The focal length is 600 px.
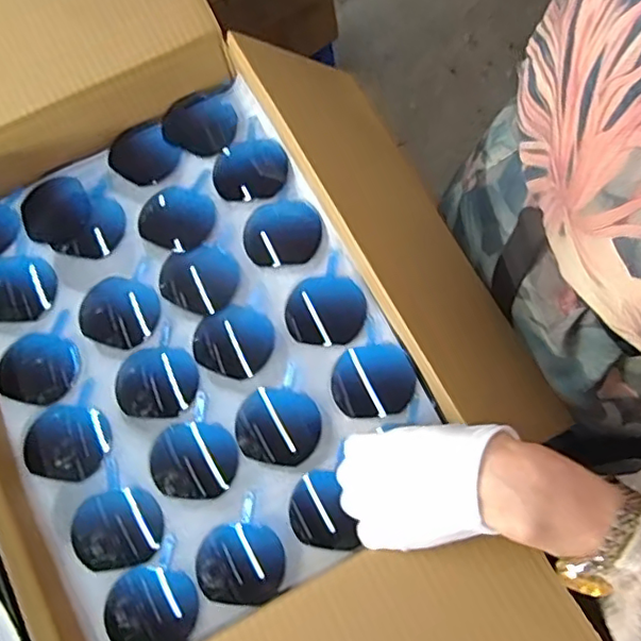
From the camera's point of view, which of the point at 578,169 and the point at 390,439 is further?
the point at 390,439

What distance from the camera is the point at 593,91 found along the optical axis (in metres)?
0.231

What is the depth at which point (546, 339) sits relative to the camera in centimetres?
41.6

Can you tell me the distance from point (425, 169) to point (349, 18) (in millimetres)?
453

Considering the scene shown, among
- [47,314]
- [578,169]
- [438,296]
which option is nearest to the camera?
[578,169]

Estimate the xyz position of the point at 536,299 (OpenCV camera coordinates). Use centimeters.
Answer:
(15.2, -1.4, 41.1)

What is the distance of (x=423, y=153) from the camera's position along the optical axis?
152.3 centimetres

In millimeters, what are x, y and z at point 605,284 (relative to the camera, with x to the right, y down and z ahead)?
(128, -16, 261)

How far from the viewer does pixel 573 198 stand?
0.868 ft

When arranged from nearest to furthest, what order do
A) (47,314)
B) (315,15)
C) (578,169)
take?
(578,169), (47,314), (315,15)

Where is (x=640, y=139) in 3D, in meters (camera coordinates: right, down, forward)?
(0.111, -0.062, 0.205)

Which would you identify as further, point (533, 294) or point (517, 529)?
point (533, 294)

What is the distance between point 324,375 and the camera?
0.456 m

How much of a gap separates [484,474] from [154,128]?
415 millimetres

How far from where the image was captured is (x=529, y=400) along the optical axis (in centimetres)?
49.6

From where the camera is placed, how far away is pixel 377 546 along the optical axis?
0.360 meters

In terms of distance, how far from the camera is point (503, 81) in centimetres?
153.8

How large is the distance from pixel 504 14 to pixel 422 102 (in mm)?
334

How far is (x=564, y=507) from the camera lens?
0.291m

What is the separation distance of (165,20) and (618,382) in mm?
448

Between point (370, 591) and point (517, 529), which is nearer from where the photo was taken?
point (517, 529)

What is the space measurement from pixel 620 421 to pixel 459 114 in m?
1.260

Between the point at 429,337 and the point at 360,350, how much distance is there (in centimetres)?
12.4
